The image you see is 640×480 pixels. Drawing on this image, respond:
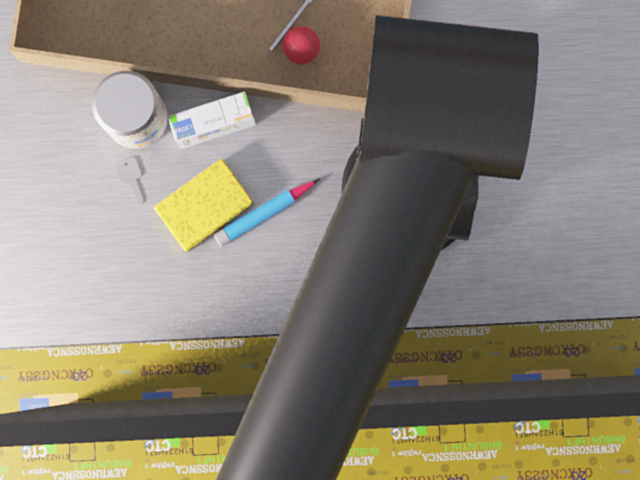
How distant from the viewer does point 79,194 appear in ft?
6.816

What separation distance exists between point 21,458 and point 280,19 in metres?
0.881

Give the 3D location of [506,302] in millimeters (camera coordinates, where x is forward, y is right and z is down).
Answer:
(2069, 196, 66)

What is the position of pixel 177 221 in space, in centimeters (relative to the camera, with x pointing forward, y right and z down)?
(204.9, -14.8, -1.9)

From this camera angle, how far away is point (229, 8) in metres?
2.086

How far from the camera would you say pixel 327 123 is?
2081mm

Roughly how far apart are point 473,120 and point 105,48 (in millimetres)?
784

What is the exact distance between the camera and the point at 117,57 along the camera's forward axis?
208.3 centimetres

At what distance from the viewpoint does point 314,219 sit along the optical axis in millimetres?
2075

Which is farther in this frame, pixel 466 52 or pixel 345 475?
pixel 345 475

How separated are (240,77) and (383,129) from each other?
2.325 feet

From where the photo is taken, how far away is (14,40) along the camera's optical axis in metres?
2.012

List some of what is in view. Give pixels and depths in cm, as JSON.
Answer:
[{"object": "key", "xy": [130, 175], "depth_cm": 207.5}, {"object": "box", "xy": [211, 120], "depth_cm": 201.1}]

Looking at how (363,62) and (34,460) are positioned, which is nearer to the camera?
(363,62)

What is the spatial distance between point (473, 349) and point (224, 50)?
2.520ft

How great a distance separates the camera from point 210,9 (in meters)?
2.086

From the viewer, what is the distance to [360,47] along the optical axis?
208.3 cm

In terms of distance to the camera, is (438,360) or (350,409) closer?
(350,409)
